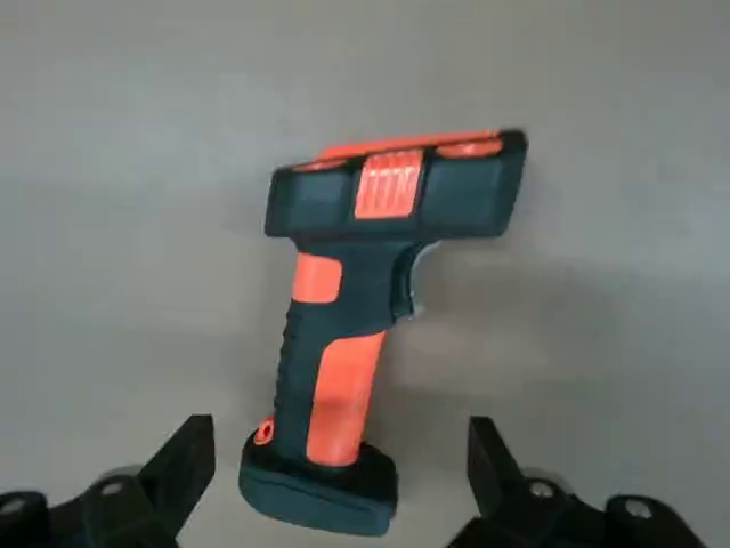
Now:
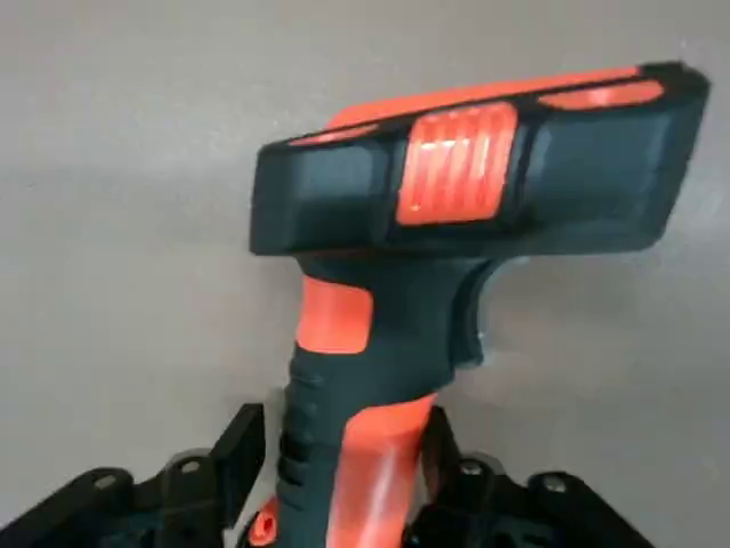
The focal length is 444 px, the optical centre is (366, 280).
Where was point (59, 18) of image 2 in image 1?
[120, 53]
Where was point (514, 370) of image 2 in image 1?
[442, 324]
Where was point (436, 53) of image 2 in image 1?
[391, 92]
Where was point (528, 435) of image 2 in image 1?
[451, 373]
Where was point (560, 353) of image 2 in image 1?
[475, 312]
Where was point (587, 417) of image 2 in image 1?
[494, 360]
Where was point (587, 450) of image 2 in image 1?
[494, 385]
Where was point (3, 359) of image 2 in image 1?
[58, 304]
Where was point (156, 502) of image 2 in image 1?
on the gripper
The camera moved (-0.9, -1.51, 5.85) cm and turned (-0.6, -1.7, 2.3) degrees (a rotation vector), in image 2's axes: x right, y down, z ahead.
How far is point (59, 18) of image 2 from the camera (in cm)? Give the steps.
Same point in image 1: (120, 53)
Lens distortion: small
Without the rotation = (120, 53) rotated by (0.6, 1.7, -2.3) degrees = (127, 61)
Shift in x = 127 - 59 = 68 px
Pixels from centre = 127 - 366 = -239 px
Depth = (focal length · move right - pixels from centre · move ahead) / shift = (444 · (-0.9) - (-239) · 5.85) / 68 = (-399.6 - (-1398.15)) / 68 = 998.55 / 68 = 14.7 cm
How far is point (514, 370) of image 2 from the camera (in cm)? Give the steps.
Same point in image 1: (442, 324)
Lens distortion: small
Without the rotation = (442, 324) rotated by (0.6, 1.7, -2.3) degrees = (457, 316)
Shift in x = 457 - 514 = -57 px
Pixels from centre = 457 - 366 = 91 px
Depth = (focal length · move right - pixels from centre · move ahead) / shift = (444 · (-0.9) - 91 · 5.85) / (-57) = (-399.6 - 532.35) / (-57) = -931.95 / (-57) = 16.4 cm
